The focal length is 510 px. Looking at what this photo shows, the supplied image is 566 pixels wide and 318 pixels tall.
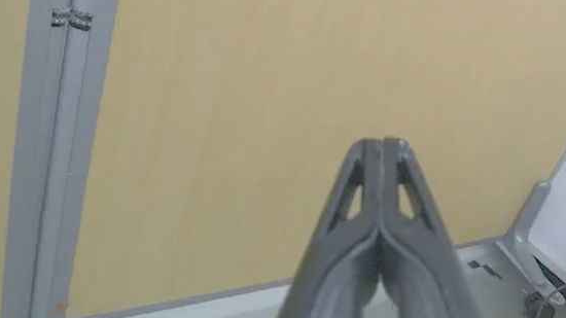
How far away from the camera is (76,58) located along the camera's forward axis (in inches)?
20.58

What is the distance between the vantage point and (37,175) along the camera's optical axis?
581 millimetres

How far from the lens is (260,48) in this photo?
60.3cm

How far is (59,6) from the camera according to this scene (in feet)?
1.600

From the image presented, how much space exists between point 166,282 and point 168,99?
0.985 feet

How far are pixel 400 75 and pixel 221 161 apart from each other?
280 mm

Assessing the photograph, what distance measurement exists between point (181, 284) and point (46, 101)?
0.354 metres

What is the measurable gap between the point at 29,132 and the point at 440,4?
0.514 m

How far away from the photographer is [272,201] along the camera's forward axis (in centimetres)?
76.8

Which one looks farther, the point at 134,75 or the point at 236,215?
the point at 236,215

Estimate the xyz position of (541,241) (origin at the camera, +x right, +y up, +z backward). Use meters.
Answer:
(0.654, -0.216, -1.206)

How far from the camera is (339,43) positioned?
0.645 meters

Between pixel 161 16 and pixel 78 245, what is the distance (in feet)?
0.979

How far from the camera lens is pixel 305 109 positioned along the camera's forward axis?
688 millimetres

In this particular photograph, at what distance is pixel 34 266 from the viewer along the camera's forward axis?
649 millimetres

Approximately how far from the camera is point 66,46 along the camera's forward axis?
1.683 feet

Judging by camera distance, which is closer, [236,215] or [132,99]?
[132,99]

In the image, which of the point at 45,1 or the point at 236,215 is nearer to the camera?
the point at 45,1

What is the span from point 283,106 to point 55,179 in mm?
265

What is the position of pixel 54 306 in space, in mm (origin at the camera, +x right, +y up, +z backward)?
(-275, -179, -695)

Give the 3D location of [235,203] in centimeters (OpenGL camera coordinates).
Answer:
(-6.3, -6.1, -73.6)
